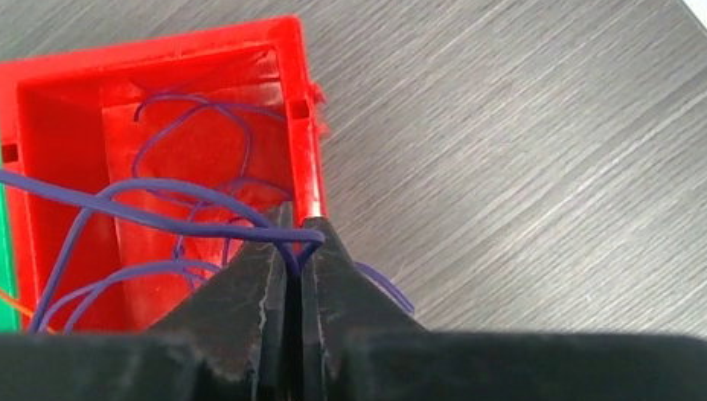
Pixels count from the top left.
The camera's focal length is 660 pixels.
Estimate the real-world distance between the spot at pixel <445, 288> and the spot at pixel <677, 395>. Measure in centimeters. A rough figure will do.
28cm
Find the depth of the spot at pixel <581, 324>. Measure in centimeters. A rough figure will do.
31cm
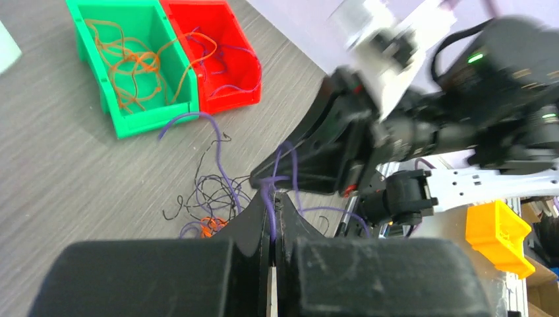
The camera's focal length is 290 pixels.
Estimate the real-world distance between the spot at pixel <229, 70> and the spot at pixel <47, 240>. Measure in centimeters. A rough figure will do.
38cm
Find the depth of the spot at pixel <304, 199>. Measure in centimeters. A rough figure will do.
52cm
